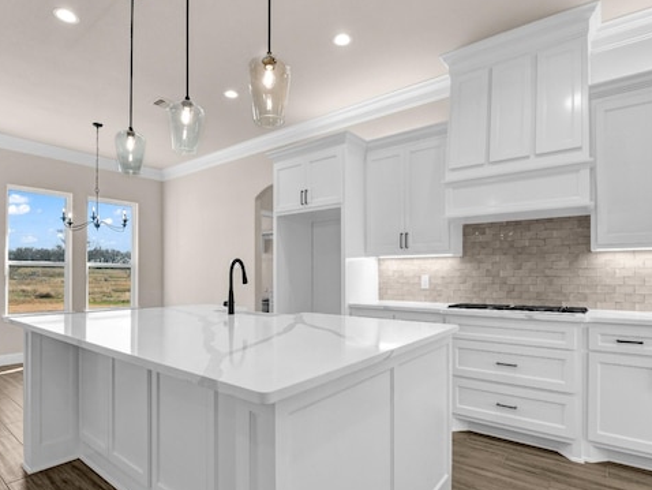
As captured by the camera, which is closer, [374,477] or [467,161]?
[374,477]

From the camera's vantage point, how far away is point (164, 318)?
7.44 feet

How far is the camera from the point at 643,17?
9.83 feet

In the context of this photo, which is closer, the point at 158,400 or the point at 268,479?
the point at 268,479

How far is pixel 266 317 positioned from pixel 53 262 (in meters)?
4.70

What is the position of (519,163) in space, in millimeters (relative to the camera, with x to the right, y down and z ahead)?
(1371, -574, 3065)

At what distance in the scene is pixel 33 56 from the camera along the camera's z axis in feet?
11.0

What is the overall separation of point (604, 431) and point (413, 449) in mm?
1671

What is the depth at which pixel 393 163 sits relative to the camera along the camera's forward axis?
390 cm

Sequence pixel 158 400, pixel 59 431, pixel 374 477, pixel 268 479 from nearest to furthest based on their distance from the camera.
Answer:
pixel 268 479 < pixel 374 477 < pixel 158 400 < pixel 59 431

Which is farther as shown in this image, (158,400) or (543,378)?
(543,378)

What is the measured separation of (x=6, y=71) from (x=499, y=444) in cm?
505

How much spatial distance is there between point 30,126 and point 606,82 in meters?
5.75

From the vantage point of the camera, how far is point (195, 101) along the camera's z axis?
4.25 meters

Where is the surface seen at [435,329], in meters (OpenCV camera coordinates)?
(0.51, 0.40, 1.93)

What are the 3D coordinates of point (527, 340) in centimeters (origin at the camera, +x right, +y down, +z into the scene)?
(137, 66, 287)

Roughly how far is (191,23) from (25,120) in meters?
3.06

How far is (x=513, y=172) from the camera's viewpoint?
3083 mm

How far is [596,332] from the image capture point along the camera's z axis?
2.68 m

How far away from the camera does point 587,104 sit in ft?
9.38

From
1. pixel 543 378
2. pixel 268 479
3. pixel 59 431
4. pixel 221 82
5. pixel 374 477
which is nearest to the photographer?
pixel 268 479

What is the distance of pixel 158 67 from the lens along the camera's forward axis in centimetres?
356

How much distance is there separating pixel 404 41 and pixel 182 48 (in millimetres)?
1722
